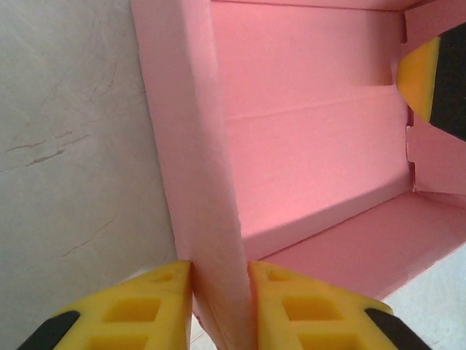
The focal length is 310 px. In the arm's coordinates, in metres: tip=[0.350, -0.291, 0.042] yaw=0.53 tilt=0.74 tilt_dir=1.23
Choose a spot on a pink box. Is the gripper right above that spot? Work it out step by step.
Pink box: at (289, 137)
Spot straight below the gripper: (186, 260)
Gap right in the image ~ 0.049 m
Gap up in the image ~ 0.044 m
Image right, in the arm's axes = (cos(yaw), sin(yaw)) = (cos(0.53), sin(0.53)) = (0.863, 0.506)
Image up, in the arm's axes = (-sin(yaw), cos(yaw)) = (-0.506, 0.863)
Move = gap right * image right + gap up * image up = 0.049 * (0.863, 0.506) + 0.044 * (-0.506, 0.863) = (0.020, 0.063) m
Target = tip + move = (0.350, -0.291) + (0.020, 0.063) = (0.370, -0.228) m
Distance to move = sqrt(0.020**2 + 0.063**2) = 0.066 m
Lined up (within 0.02 m)? 0.066 >= 0.02, so no
